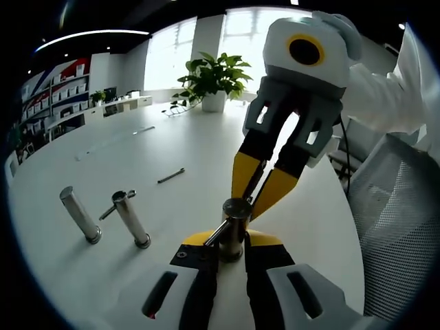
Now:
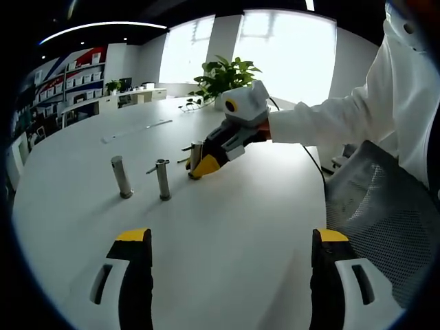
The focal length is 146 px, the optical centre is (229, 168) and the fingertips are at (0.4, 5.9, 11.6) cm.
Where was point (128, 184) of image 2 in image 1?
[91, 224]
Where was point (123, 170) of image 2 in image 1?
[79, 207]
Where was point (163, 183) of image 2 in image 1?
[132, 226]
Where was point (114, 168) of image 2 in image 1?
[65, 205]
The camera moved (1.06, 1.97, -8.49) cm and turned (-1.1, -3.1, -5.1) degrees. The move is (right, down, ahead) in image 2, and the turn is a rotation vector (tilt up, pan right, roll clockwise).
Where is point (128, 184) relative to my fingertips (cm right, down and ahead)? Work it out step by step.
Match in image 1: (91, 224)
Lens distortion: too large to triangulate
Depth ≈ 18.5 cm
Right of the camera ≈ -15.5 cm
Down from the camera ≈ 2.6 cm
From the fingertips = (right, down, depth) - fingertips = (-15.5, 2.6, 18.5) - (0.4, 5.9, 11.6) = (-15.9, -3.3, 6.9) cm
Between the fingers? no
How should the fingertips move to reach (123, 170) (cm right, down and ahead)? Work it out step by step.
Match in image 1: (79, 207)
Lens distortion: too large to triangulate
Depth ≈ 16.8 cm
Right of the camera ≈ -15.0 cm
Down from the camera ≈ 0.4 cm
From the fingertips = (right, down, depth) - fingertips = (-15.0, 0.4, 16.8) - (0.4, 5.9, 11.6) = (-15.4, -5.5, 5.2) cm
Between the fingers? no
